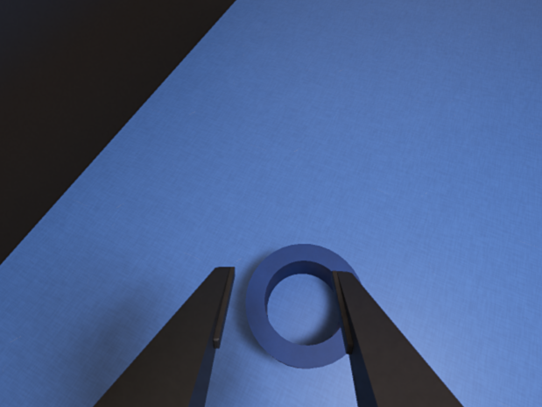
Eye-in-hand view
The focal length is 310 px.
Prompt: In three-dimensional space, how far apart are the surface at <7, 348> and the surface at <393, 332>? [inches] Roughly is fine.
Response: A string stretched from the surface at <7, 348> to the surface at <393, 332> would measure 16 inches.

Prompt: From the camera's point of view, which is nearer: the surface at <115, 165> or the surface at <7, 348>?
Response: When the surface at <115, 165> and the surface at <7, 348> are compared by distance to the camera, the closer is the surface at <7, 348>.

Prompt: In this picture, how far from the camera is the surface at <441, 112>? [inches] Roughly is fine.
Response: The surface at <441, 112> is at a depth of 18 inches.

Prompt: how far the surface at <441, 112> from the surface at <29, 77>
[inches] Roughly is fine.
Response: The surface at <441, 112> and the surface at <29, 77> sit about 24 inches from each other.

Prompt: please estimate depth for the surface at <393, 332>
[inches] Roughly is fine.
Response: In camera coordinates, the surface at <393, 332> has a depth of 4 inches.

Prompt: Compute the depth difference, the surface at <532, 57> minus the surface at <168, 172>. [inches] Roughly is fine.
Response: The front-to-back separation from the surface at <168, 172> back to the surface at <532, 57> is 3 inches.

